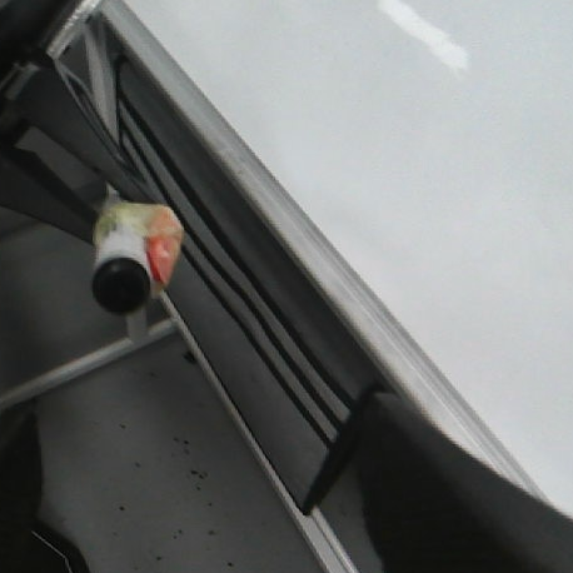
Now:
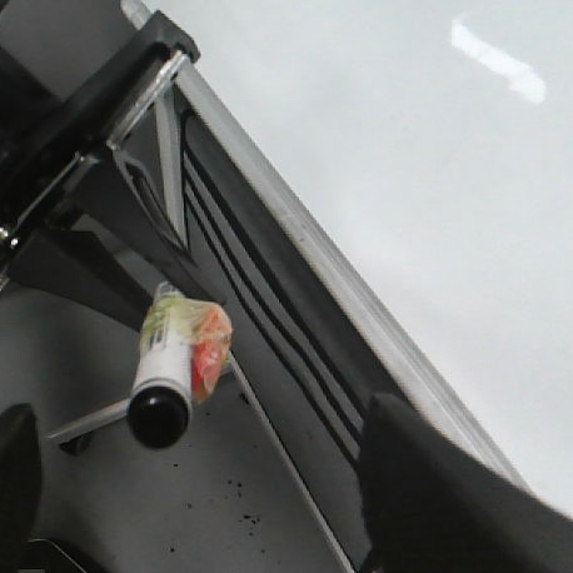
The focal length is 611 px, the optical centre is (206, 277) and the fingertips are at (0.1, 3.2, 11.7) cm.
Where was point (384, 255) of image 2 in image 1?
[320, 184]
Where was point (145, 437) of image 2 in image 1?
[111, 302]
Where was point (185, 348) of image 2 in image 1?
[140, 238]
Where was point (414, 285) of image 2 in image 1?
[348, 210]
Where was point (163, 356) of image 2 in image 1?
[121, 239]
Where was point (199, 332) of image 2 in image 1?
[151, 228]
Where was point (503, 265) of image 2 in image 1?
[429, 188]
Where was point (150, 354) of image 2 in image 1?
[108, 239]
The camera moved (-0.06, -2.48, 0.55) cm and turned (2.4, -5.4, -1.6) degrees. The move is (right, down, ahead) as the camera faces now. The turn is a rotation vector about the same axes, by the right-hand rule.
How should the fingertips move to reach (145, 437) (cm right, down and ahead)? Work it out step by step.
In image 1: (111, 302)
Lens distortion: small
Corrected for the turn = (111, 302) rotated by (-2.4, 5.4, 1.6) degrees = (168, 325)
Disparity in y = 325 − 437 = -112 px
Pixels from centre = 325 − 277 = 48 px
Depth = (focal length × move down − pixels from centre × move ahead) ÷ disparity = (611 × (-2.48) − 48 × 0.55) ÷ (-112) = (-1515.28 − 26.4) ÷ (-112) = -1541.68 ÷ (-112) = 13.8 cm
Right of the camera = (x − centre x) × depth ÷ focal length = (145 − 206) × 13.8 ÷ 611 = -1.4 cm
Down from the camera = (y − centre y) × depth ÷ focal length = (437 − 277) × 13.8 ÷ 611 = 3.6 cm
Offset = (right, down, depth) − fingertips = (-1.4, 3.6, 13.8) − (0.1, 3.2, 11.7) = (-1.5, 0.4, 2.1) cm
Would closing now pinch that exact spot? no
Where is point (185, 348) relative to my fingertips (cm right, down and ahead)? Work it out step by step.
In image 1: (140, 238)
Lens distortion: small
Corrected for the turn = (140, 238) rotated by (-2.4, 5.4, 1.6) degrees = (199, 263)
Disparity in y = 263 − 348 = -85 px
Pixels from centre = 263 − 277 = -14 px
Depth = (focal length × move down − pixels from centre × move ahead) ÷ disparity = (611 × (-2.48) − (-14) × 0.55) ÷ (-85) = (-1515.28 − (-7.7)) ÷ (-85) = -1507.58 ÷ (-85) = 17.7 cm
Right of the camera = (x − centre x) × depth ÷ focal length = (185 − 206) × 17.7 ÷ 611 = -0.6 cm
Down from the camera = (y − centre y) × depth ÷ focal length = (348 − 277) × 17.7 ÷ 611 = 2.1 cm
Offset = (right, down, depth) − fingertips = (-0.6, 2.1, 17.7) − (0.1, 3.2, 11.7) = (-0.7, -1.1, 6.0) cm
Would closing now pinch that exact spot? no
